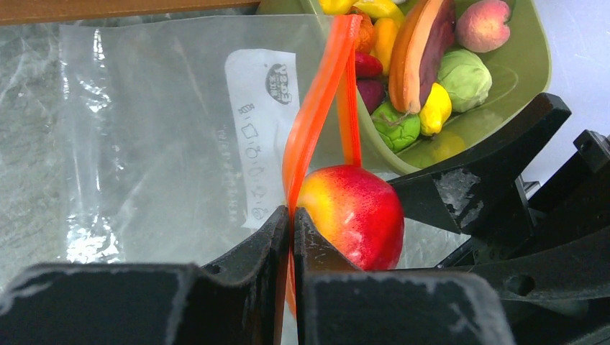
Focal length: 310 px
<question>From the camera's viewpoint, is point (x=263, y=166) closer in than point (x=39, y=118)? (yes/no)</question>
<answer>No.</answer>
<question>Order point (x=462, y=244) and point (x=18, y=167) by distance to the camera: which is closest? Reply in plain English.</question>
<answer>Point (x=18, y=167) is closest.</answer>
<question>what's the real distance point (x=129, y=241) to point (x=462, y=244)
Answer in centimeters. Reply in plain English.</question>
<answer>About 51.2 cm.</answer>
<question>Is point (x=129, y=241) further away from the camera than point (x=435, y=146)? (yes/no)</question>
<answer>No.</answer>
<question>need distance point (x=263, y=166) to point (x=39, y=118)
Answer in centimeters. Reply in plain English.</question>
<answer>Somewhere around 22.5 cm.</answer>
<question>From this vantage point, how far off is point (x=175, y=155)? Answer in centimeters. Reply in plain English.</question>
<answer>I'd say 34.0 cm.</answer>
